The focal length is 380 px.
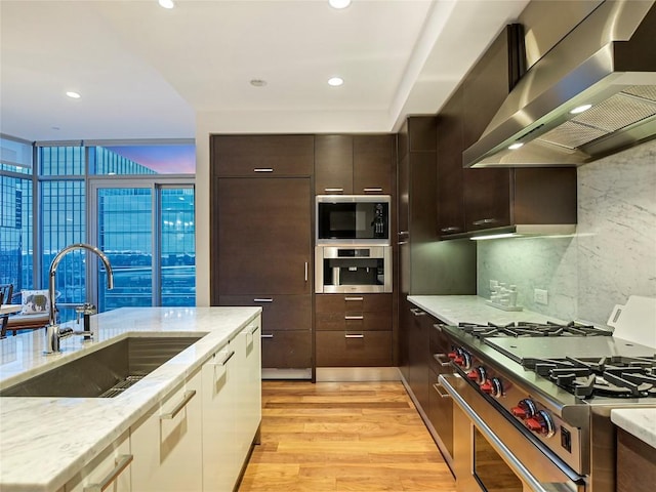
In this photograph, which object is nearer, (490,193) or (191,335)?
(191,335)

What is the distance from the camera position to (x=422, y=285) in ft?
10.9

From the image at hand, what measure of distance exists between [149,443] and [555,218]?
200cm

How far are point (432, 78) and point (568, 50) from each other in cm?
131

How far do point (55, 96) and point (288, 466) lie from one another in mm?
4043

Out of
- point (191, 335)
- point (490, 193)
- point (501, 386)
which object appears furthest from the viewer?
point (490, 193)

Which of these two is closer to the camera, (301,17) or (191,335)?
(191,335)

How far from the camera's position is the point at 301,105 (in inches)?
147

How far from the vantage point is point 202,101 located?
3.65 metres

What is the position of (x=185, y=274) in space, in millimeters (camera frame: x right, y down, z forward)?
(-2031, 400, 5438)

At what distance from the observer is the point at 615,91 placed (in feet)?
3.64

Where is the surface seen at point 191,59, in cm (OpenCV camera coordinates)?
(-100, -136, 281)

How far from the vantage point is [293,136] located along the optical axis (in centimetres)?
390

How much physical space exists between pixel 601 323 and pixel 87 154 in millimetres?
6115

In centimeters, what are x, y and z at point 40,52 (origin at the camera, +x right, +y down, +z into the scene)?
(-222, -149, 296)

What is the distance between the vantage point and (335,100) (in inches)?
143

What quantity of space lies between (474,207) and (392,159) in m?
1.63

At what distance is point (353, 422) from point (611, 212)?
2.22m

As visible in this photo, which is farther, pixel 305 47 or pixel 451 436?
pixel 305 47

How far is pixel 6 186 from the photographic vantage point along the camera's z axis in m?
5.17

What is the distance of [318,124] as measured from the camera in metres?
3.85

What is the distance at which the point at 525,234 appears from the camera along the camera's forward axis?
6.34 feet

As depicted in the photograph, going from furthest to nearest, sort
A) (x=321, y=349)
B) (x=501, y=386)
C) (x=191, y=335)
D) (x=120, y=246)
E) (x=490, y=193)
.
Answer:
(x=120, y=246) → (x=321, y=349) → (x=490, y=193) → (x=191, y=335) → (x=501, y=386)
